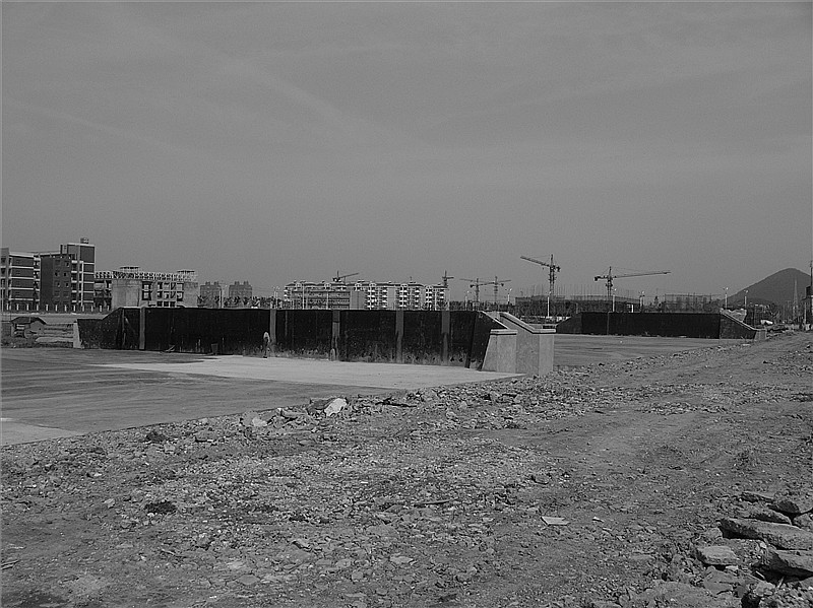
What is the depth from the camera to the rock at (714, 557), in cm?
580.0
